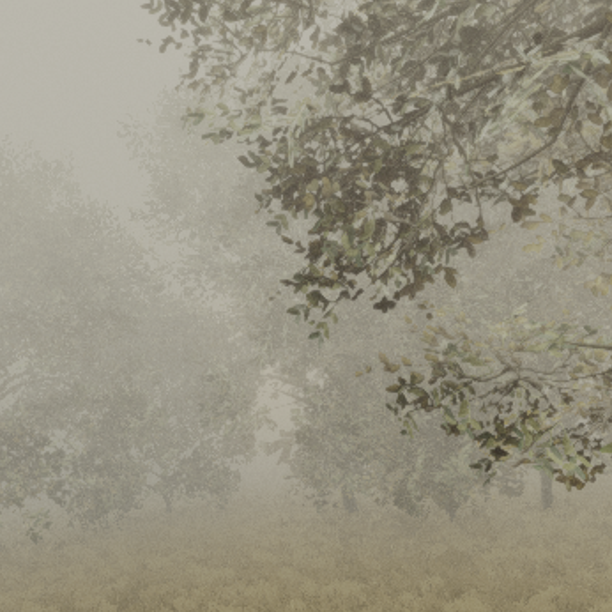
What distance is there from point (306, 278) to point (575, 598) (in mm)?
7695

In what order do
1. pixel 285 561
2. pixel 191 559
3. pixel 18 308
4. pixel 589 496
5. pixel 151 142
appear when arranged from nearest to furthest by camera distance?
pixel 285 561 → pixel 191 559 → pixel 18 308 → pixel 589 496 → pixel 151 142

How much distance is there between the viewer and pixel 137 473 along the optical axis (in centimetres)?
2349

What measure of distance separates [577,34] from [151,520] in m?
24.8

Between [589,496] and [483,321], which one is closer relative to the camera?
[483,321]

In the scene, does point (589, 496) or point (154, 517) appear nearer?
point (589, 496)

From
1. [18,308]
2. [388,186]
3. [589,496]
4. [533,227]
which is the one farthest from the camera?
[589,496]

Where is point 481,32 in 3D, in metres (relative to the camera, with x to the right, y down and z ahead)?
(1.61, -2.58, 5.58)

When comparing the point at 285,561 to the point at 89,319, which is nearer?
the point at 285,561

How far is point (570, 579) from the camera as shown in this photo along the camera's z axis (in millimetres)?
11036

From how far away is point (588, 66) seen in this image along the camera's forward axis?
15.6 ft

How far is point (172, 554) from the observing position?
16697 millimetres

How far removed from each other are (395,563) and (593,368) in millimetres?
7718

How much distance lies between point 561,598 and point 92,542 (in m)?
16.8

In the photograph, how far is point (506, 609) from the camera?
1003 cm

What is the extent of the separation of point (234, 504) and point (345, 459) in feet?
37.8

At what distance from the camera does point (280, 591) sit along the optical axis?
11845 mm

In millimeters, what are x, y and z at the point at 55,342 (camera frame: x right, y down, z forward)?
(-9976, 1431, 21314)

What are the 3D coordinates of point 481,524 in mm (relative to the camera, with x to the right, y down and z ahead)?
(4783, 6115, 16578)

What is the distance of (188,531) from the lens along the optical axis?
22.0 meters

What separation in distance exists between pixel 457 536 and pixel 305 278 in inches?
504

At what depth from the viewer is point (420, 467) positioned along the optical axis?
15716 millimetres

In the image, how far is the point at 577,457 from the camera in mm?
5538
